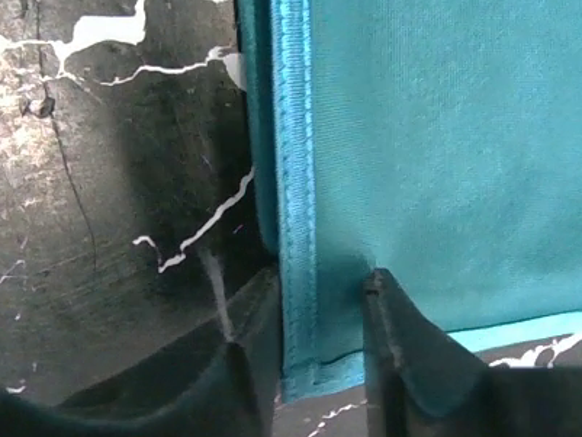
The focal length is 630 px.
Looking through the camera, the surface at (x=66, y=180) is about 0.137 m away.
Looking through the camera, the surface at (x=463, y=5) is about 0.138 m away.
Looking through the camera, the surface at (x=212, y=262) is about 0.150 m away.
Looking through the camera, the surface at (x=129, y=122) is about 0.135 m away.
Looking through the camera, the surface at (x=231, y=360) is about 0.092 m away.
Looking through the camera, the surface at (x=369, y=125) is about 0.143 m away.
